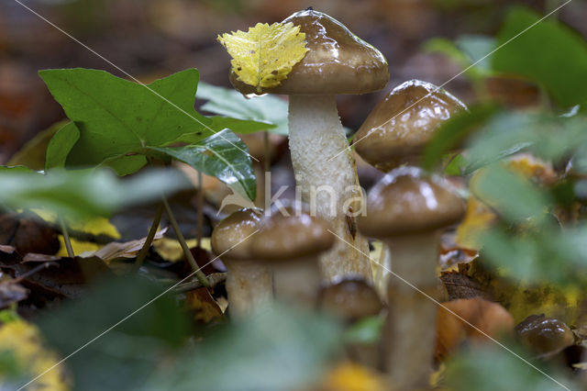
Quick one: is the yellow autumn leaf on cap near (x=265, y=52) under 1 centimeter wide?
=> No
Let me know the length of the mushroom near (x=326, y=129). Tell me briefly.
=> Around 8.3 centimeters, longest side.
Would the mushroom near (x=326, y=129) make it through a 11 centimeters-wide passage?
=> Yes
What is the real-world size of the white mushroom stem near (x=327, y=180) at its longest? Tell me briefly.
=> Somewhere around 5.8 centimeters.
Figure out the length of the brown mushroom cap near (x=329, y=61). Tell me briefly.
=> I'd put the brown mushroom cap near (x=329, y=61) at 4.5 centimeters.
